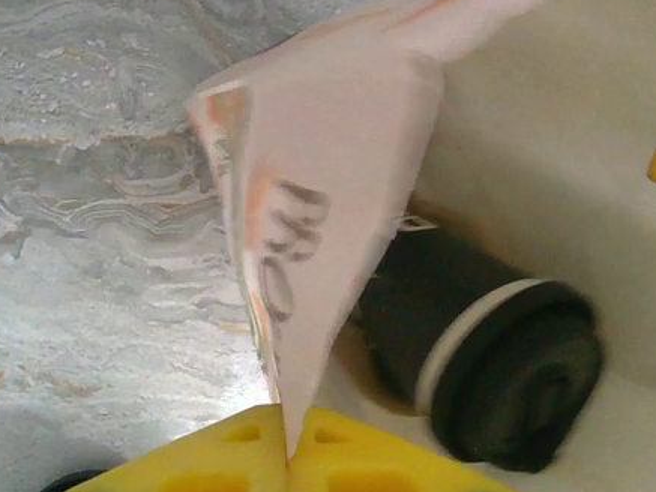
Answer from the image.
* **the spot at pixel <51, 333> camera range (mm):** 326
* **distance camera to the spot at pixel <140, 120> (mm):** 325
* **the spot at pixel <195, 456> range from camera (mm):** 73
* **the spot at pixel <83, 185> z distance from camera (mm):** 321
* **viewer distance to the spot at pixel <23, 410> (mm):** 326
* **distance from camera to the spot at pixel <207, 384> (mm):** 353
* **the spot at pixel <149, 164> / the spot at pixel <23, 410> distance (mm):** 158
* **the spot at pixel <149, 164> observed depth (mm):** 330
